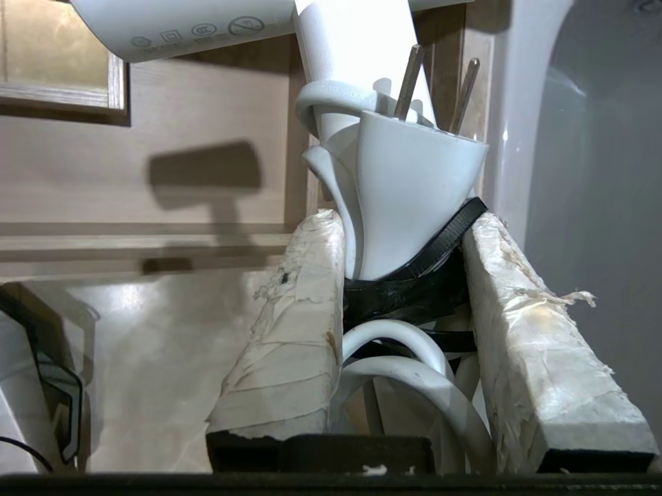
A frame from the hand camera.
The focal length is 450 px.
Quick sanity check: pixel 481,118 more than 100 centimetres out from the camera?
No.

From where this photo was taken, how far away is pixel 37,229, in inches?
25.1 inches.

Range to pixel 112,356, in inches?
37.7 inches.

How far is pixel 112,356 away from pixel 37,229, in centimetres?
41.0 centimetres.

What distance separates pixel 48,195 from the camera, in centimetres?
63.7 centimetres.

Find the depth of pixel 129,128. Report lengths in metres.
0.659 metres.

